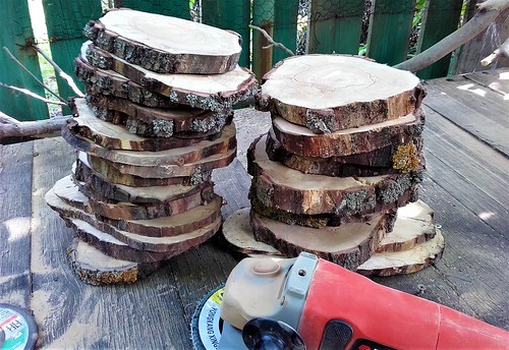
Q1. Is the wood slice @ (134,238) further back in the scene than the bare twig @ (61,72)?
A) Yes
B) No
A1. B

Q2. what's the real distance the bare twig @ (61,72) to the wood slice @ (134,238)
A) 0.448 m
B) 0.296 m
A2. A

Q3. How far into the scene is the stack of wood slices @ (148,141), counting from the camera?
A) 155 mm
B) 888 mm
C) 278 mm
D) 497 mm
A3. B

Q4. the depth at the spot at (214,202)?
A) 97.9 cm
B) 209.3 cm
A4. A

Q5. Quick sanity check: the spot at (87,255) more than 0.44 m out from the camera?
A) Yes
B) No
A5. A

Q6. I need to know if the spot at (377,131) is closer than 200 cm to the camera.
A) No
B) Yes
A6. B

